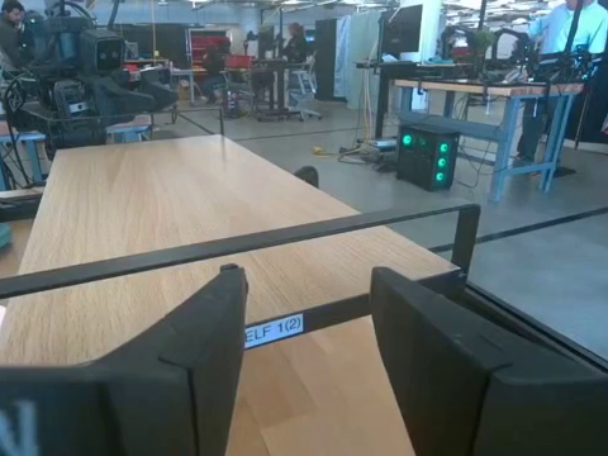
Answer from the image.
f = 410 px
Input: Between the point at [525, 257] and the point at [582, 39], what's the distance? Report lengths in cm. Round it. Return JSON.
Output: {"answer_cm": 215}
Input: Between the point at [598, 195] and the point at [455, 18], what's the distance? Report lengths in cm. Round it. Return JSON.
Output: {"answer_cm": 172}
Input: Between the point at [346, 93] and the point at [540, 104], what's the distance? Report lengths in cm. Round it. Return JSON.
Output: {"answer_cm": 198}
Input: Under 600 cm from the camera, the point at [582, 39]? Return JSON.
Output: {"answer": true}
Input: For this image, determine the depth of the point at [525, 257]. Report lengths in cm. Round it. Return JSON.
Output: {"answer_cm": 233}
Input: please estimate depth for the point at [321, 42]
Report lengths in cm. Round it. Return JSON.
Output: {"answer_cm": 447}
